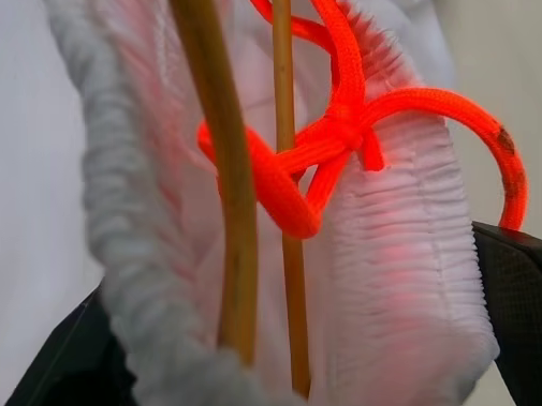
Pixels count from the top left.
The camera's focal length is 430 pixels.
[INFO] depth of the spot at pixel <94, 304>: 2.9 in
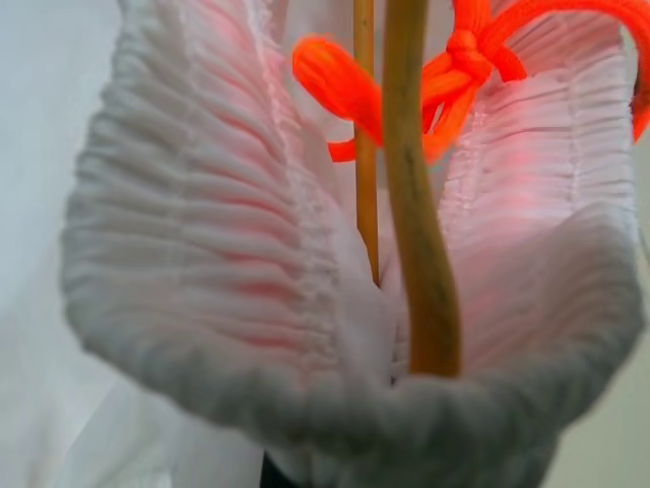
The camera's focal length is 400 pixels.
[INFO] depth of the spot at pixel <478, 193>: 4.4 in
